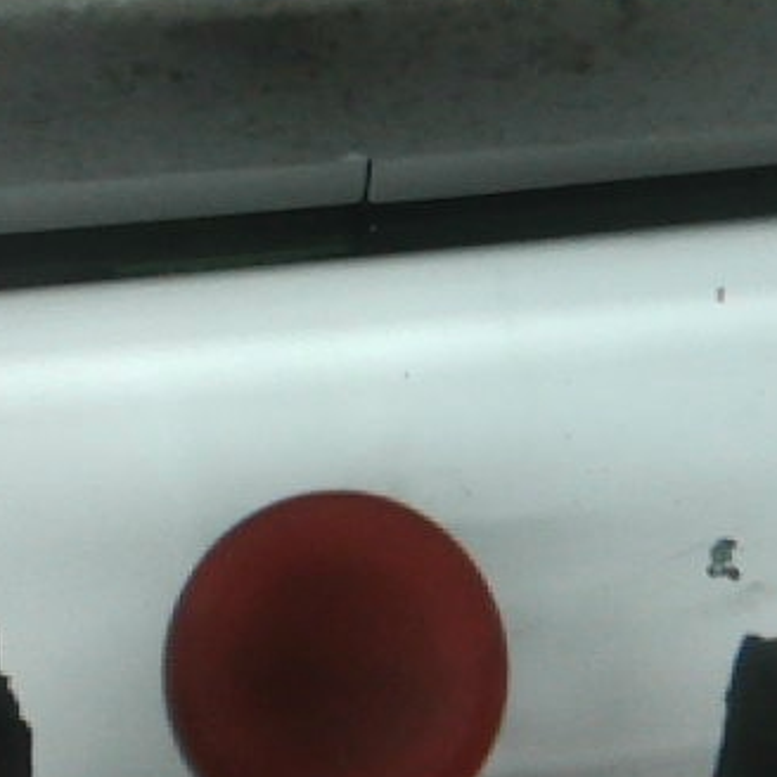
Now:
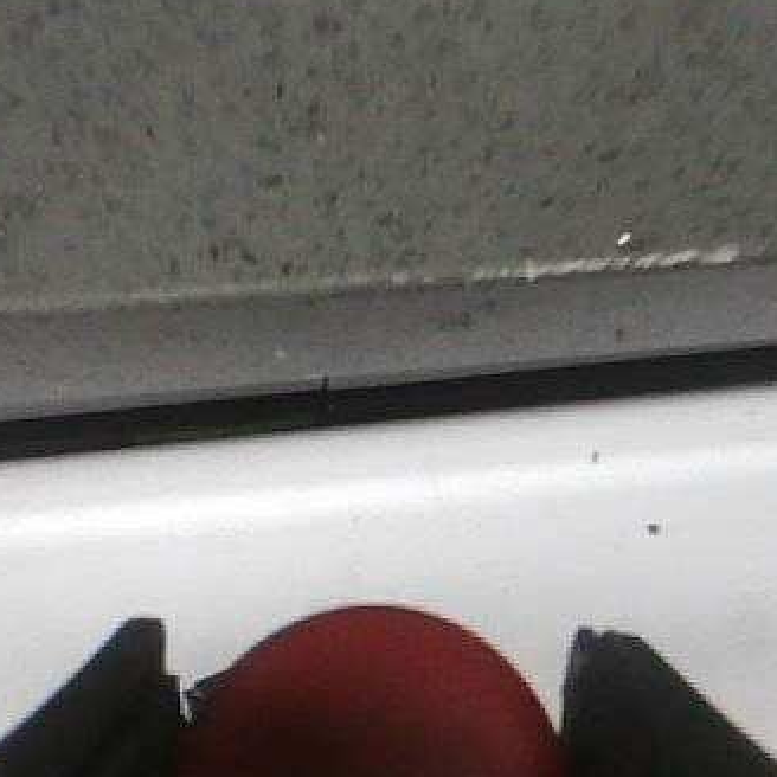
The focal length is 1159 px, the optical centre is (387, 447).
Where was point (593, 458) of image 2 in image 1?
[717, 296]
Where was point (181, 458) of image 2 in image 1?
[180, 294]
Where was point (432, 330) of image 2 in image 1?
[531, 77]
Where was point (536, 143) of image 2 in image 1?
out of view
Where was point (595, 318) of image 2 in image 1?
[773, 62]
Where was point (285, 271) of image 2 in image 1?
out of view
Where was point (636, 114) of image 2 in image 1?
out of view
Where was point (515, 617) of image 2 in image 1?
[615, 502]
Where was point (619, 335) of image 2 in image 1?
out of view
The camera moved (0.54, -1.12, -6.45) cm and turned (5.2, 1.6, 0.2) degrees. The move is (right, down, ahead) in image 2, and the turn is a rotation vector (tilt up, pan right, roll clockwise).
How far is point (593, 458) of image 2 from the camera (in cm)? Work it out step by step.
Same point in image 1: (717, 296)
Lens distortion: small
Corrected for the turn = (717, 296) rotated by (-5.2, -1.6, -0.2) degrees = (680, 402)
Shift in x = 680 − 593 = 87 px
Pixels from centre = 680 − 387 = 293 px
Depth = (focal length × move right − pixels from centre × move ahead) / shift = (1159 × 0.54 − 293 × (-6.45)) / 87 = (625.86 − (-1889.85)) / 87 = 2515.71 / 87 = 28.9 cm
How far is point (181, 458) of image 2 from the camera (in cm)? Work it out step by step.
Same point in image 1: (180, 294)
Lens distortion: small
Corrected for the turn = (180, 294) rotated by (-5.2, -1.6, -0.2) degrees = (148, 400)
Shift in y = 400 − 458 = -58 px
Pixels from centre = 400 − 447 = -47 px
Depth = (focal length × move down − pixels from centre × move ahead) / shift = (1159 × (-1.12) − (-47) × (-6.45)) / (-58) = (-1298.08 − 303.15) / (-58) = -1601.23 / (-58) = 27.6 cm
